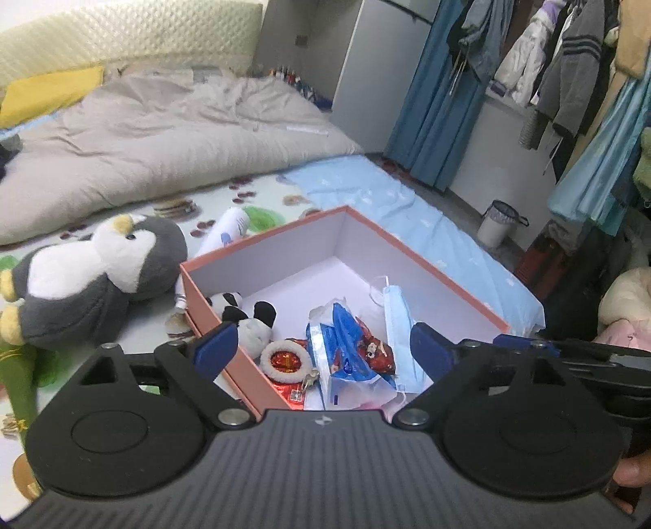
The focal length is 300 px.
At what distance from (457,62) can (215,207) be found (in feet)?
5.804

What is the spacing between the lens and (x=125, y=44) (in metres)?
1.121

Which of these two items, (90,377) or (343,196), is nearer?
(90,377)

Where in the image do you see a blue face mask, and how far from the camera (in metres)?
(401, 322), 0.436 metres

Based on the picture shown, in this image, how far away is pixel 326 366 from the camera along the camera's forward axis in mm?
372

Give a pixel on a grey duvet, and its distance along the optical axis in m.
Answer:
[163,134], 0.655 m

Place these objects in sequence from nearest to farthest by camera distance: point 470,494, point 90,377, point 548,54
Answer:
point 470,494 → point 90,377 → point 548,54

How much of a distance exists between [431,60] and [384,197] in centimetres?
182.6

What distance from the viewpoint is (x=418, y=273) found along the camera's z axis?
0.469m

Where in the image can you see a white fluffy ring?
(285, 358)

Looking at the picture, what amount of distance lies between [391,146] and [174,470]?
8.759ft

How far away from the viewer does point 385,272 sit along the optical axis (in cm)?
52.1

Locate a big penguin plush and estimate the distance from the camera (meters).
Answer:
[102, 273], 0.332 meters

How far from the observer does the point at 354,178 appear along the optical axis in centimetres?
89.1

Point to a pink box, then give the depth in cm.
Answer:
[424,266], 45.5 cm

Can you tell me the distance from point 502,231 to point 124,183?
7.045ft

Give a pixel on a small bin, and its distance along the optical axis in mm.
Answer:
(499, 224), 1860 mm

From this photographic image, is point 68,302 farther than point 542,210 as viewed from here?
No

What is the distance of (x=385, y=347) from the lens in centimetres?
38.9

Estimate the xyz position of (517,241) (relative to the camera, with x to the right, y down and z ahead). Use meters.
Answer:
(1.472, -0.104, 1.998)

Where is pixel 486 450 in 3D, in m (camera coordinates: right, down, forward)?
(0.032, 0.038, 0.045)

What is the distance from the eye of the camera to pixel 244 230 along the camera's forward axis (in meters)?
0.543

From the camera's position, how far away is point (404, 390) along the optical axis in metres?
0.365
